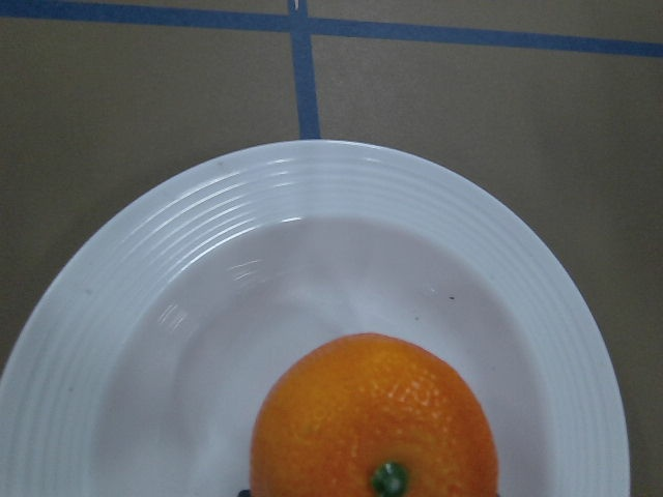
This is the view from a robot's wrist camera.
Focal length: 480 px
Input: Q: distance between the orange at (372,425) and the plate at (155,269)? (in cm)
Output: 8.8 cm
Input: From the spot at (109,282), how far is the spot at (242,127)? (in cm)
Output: 9.8 cm
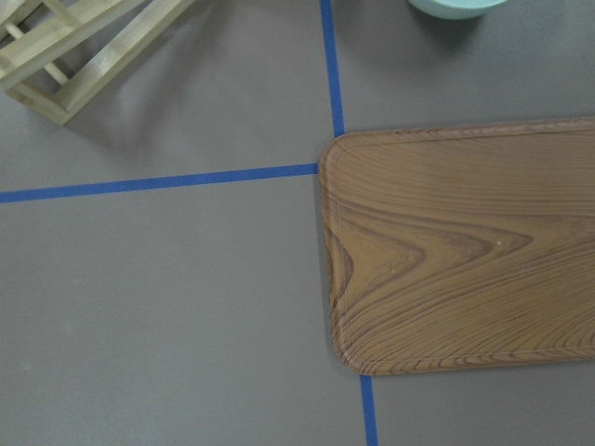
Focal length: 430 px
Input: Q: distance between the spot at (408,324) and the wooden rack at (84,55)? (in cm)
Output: 38.7 cm
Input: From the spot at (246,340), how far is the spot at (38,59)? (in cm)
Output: 27.7 cm
